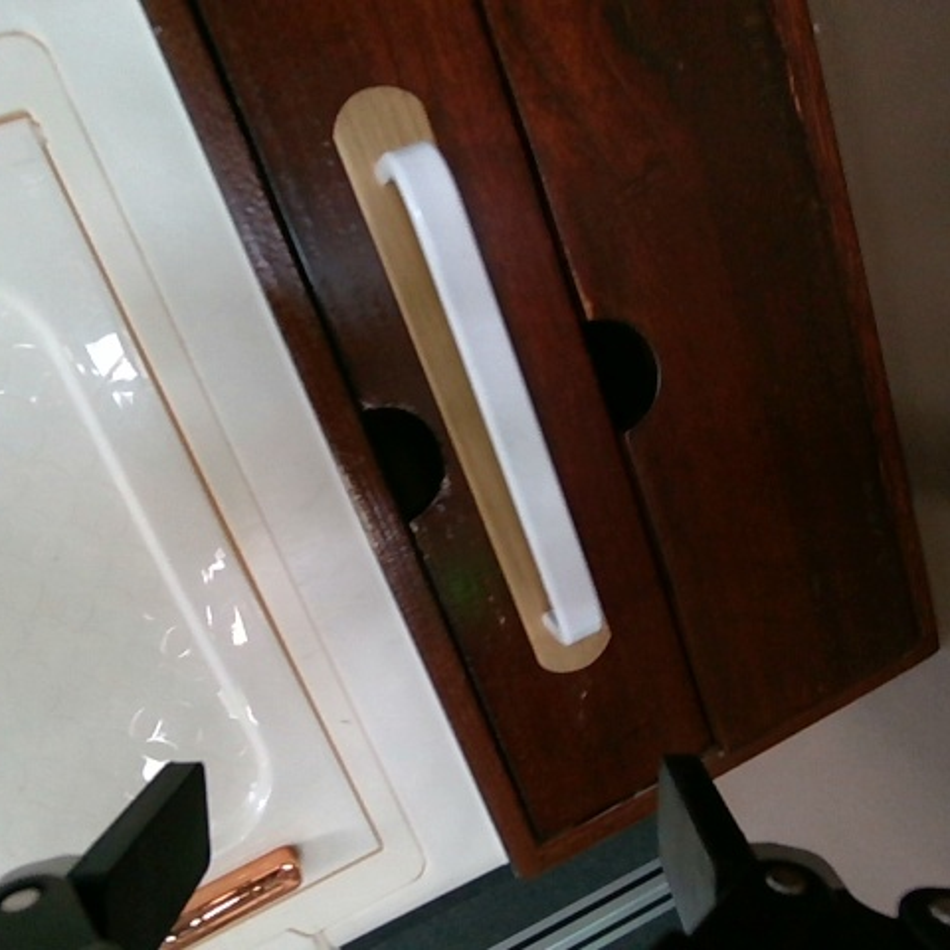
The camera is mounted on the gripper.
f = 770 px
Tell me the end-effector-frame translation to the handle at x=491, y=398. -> Right: 1.4 cm / up: 6.7 cm / forward: 7.6 cm
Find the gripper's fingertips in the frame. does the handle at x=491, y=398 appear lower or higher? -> Higher
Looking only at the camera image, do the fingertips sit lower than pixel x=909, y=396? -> Yes
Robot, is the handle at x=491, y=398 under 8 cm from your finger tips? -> No
